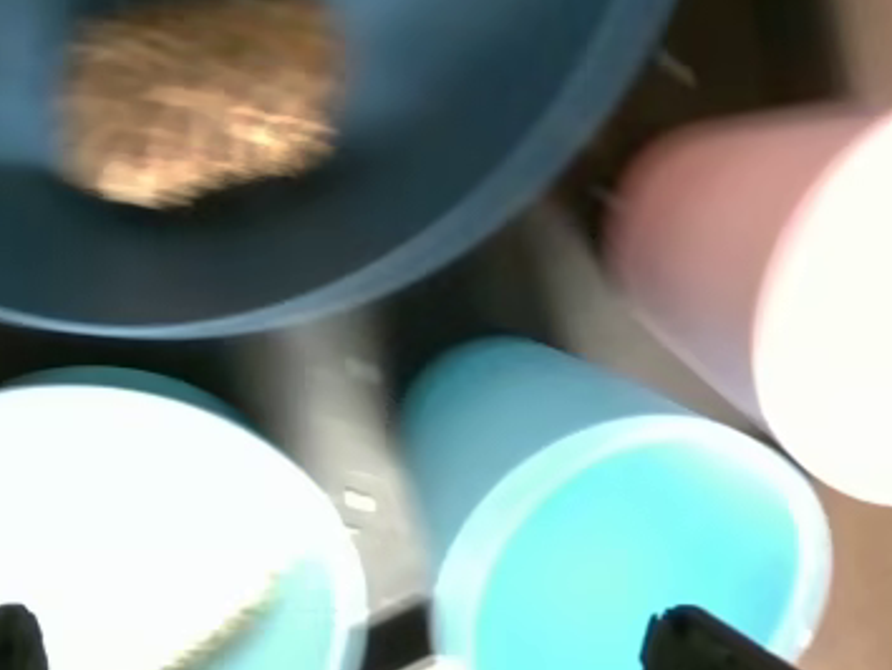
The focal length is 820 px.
Operator: Suppose a straight sweep across the picture passes the light-blue cup seen at (x=616, y=512) and then the pink-inside cup seen at (x=880, y=260). Does it end on the left or right side?
Robot: right
Operator: With only rightward moves allowed in the camera's view, which of the light-blue cup seen at (x=616, y=512) or the pink-inside cup seen at (x=880, y=260) should be moved to close the gap between them?
Robot: the light-blue cup
Operator: If you slide a sheet of paper up over the printed photo from its bottom edge, which of the light-blue cup seen at (x=616, y=512) or the pink-inside cup seen at (x=880, y=260) gets hidden first?
Robot: the light-blue cup
